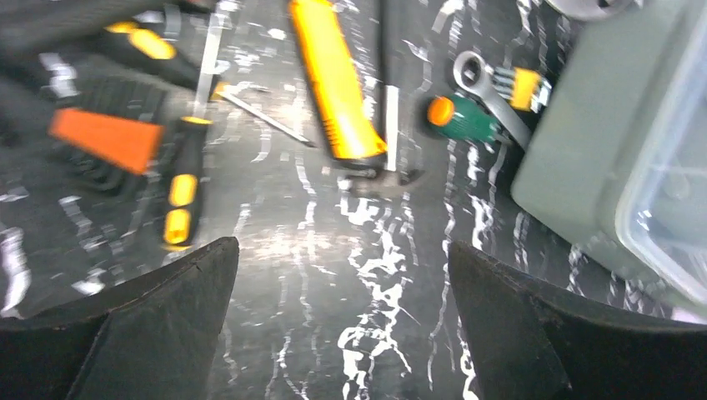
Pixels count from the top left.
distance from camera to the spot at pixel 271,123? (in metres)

0.254 metres

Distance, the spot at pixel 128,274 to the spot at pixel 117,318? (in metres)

0.194 metres

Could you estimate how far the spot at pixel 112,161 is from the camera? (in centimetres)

21.5 centimetres

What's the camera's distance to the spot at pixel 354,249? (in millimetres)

299 millimetres

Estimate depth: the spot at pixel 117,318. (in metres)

0.072 metres

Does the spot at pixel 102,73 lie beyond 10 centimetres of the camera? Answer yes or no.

yes

